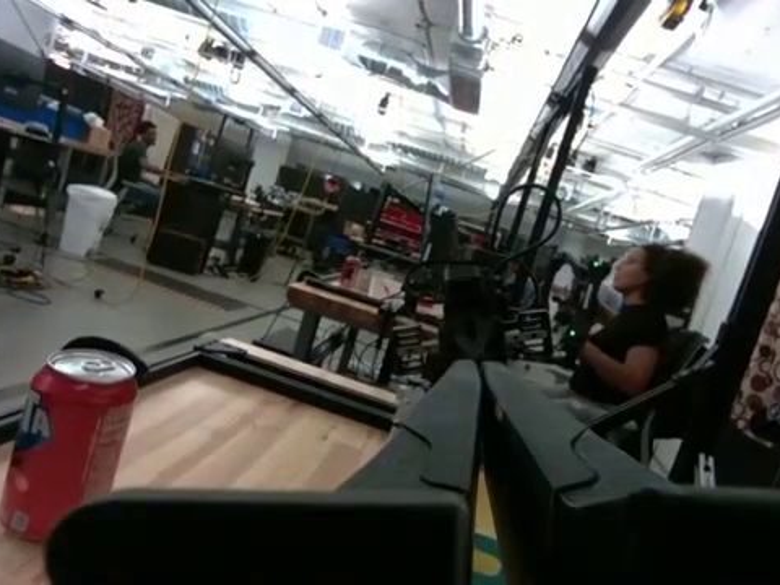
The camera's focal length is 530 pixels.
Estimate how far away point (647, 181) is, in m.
5.173
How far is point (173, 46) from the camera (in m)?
5.097
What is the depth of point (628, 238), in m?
5.280
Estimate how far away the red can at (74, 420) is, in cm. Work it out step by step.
True span ≈ 13.3 cm
Edges: (45, 537), (92, 349)
Span in the image = √((92 - 45)² + (537 - 349)²) = 194 px
Depth = focal length · true span / span in the image = 530 · 13.3 / 194 = 36.3 cm
